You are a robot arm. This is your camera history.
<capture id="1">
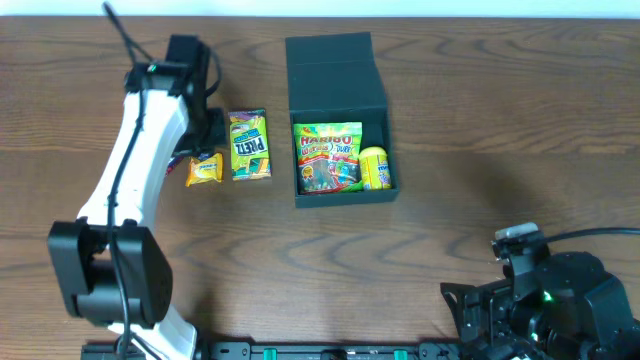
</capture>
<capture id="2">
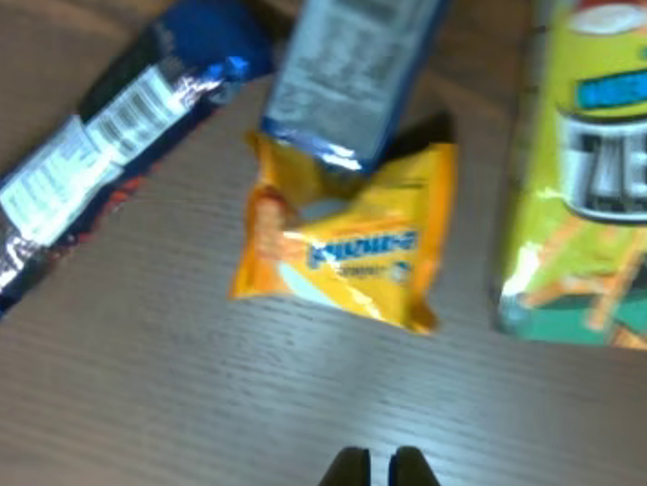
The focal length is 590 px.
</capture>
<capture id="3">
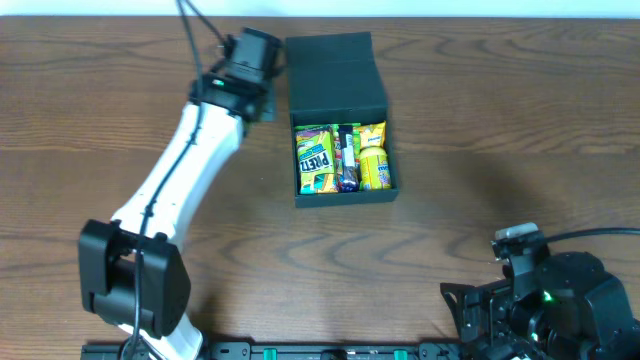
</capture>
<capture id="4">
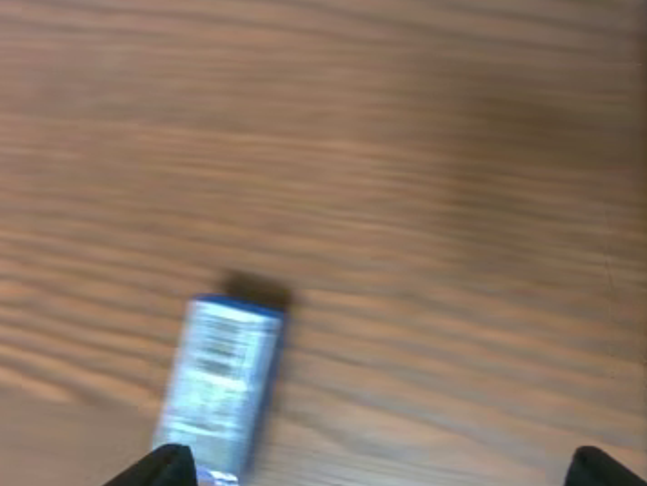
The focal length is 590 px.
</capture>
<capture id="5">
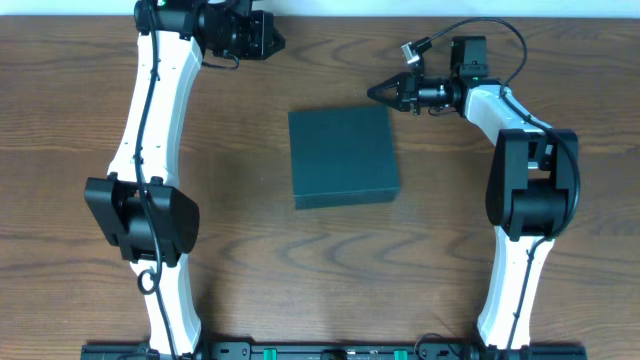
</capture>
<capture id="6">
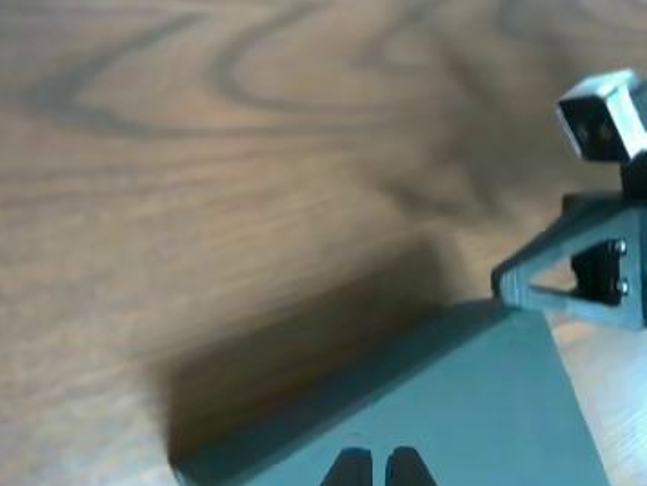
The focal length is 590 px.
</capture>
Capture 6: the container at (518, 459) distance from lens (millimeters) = 300
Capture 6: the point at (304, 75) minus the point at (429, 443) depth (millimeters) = 105
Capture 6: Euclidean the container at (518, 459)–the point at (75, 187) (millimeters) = 271
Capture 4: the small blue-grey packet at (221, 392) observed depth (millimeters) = 252
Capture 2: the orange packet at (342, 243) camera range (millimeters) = 185
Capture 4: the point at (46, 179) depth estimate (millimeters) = 321
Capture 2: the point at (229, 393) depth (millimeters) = 245
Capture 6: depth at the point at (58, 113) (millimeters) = 319
